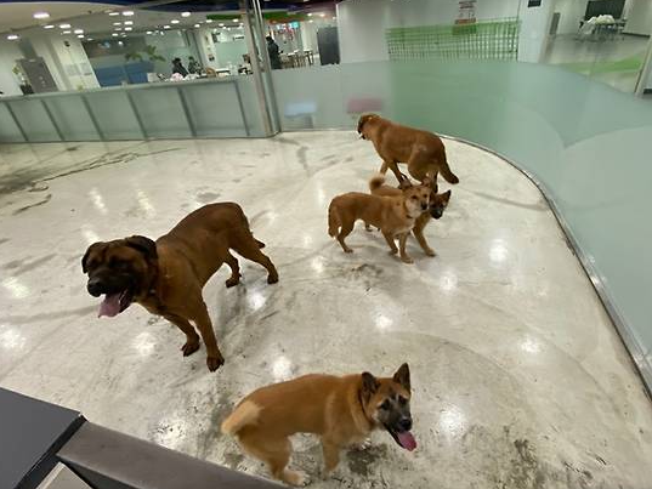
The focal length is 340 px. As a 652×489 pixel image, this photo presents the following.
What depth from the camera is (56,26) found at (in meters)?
7.42

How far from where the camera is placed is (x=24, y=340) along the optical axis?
2.60 m

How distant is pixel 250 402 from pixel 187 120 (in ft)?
23.5

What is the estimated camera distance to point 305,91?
636 cm

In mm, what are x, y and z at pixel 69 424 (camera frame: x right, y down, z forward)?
(-441, 309, 604)

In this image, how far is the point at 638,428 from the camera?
63.5 inches

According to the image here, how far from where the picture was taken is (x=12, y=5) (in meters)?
4.98

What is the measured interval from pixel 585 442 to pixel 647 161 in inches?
65.2

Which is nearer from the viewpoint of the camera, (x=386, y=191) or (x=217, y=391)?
(x=217, y=391)

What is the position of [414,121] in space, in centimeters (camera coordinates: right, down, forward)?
(151, -209, 568)

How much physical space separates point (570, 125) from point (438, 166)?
120 cm

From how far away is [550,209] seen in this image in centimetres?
332

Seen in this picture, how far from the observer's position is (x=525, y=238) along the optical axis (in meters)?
2.95

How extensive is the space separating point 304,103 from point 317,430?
6184 mm

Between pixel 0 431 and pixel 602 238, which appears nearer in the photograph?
pixel 0 431

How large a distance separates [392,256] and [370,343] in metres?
0.97

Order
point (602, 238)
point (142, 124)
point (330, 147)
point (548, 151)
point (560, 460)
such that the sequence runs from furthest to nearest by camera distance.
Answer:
point (142, 124)
point (330, 147)
point (548, 151)
point (602, 238)
point (560, 460)

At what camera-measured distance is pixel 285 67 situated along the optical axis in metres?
6.48

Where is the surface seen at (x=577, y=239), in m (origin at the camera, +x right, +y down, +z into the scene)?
(2.10, -0.04, 2.78)

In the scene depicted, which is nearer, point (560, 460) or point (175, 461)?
point (175, 461)

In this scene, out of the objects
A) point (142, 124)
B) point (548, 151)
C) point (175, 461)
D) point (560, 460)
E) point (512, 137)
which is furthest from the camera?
point (142, 124)

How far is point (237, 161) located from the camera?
556 centimetres

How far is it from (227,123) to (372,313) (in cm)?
590
